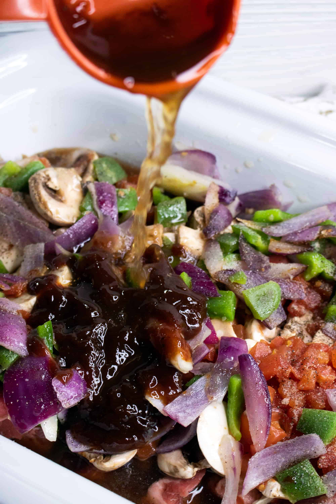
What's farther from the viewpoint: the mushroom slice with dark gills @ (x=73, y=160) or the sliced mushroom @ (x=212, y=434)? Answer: The farther one is the mushroom slice with dark gills.
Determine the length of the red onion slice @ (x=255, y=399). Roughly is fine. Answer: Looks like 2 inches.
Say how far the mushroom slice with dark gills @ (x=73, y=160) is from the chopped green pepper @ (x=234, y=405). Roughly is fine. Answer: roughly 8 inches
